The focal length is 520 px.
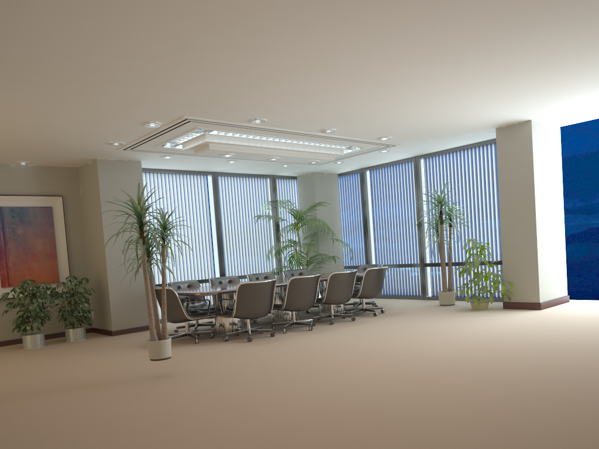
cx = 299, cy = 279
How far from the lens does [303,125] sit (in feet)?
24.6

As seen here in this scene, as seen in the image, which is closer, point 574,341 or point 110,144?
point 574,341

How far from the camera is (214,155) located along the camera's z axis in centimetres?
830

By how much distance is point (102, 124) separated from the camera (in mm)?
6671

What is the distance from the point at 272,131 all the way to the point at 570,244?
95.1 ft

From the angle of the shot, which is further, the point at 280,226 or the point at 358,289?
the point at 280,226

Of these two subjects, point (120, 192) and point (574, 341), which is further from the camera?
point (120, 192)

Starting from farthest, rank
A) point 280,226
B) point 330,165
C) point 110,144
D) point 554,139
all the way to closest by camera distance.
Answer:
point 280,226
point 330,165
point 554,139
point 110,144

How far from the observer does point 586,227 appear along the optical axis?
101ft

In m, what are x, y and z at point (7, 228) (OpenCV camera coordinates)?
(-4.89, -0.84, 8.63)

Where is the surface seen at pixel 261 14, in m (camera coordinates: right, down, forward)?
(-0.29, -2.01, 3.92)

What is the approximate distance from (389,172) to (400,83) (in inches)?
229

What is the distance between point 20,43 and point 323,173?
860cm

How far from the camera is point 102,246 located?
890 centimetres

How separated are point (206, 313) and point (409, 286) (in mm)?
5415

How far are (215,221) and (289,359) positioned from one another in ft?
19.1

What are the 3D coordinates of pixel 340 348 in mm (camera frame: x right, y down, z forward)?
(502, 850, 6369)

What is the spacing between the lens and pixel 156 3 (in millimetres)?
3629

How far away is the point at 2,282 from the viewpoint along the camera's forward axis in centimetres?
857

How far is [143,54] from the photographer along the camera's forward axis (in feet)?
14.8

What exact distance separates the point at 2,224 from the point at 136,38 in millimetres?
5786

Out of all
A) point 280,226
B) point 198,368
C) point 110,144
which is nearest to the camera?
point 198,368

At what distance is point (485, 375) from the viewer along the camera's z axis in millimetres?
4636
